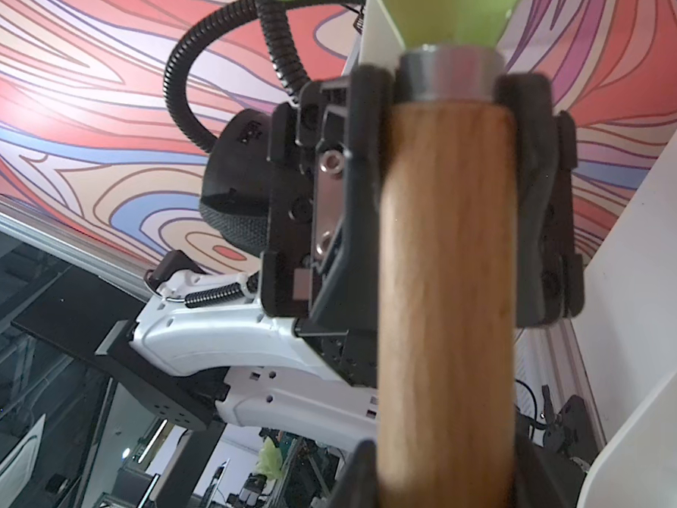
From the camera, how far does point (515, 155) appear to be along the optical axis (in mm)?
79

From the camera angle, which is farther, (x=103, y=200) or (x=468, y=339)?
(x=103, y=200)

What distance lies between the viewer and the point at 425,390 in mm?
79

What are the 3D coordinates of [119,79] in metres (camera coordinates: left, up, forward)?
(0.278, 0.219, 0.716)

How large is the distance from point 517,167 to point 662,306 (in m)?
0.461

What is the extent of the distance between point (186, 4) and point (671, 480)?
677mm

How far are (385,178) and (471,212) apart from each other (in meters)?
0.015

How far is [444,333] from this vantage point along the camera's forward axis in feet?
0.254

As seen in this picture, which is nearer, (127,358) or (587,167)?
(127,358)

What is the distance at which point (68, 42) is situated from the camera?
0.707m

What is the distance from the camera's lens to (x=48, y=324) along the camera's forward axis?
33.87 inches

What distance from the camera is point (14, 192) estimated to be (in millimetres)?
841

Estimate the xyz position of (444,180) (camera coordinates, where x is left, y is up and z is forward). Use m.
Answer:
(-0.016, 0.010, 0.075)

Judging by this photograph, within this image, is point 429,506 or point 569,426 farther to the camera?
point 569,426

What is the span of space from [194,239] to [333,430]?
0.439 metres

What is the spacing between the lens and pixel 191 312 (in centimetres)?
38.9

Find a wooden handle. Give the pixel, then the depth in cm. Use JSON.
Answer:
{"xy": [444, 271], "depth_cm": 7.6}

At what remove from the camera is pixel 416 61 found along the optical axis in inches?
3.03
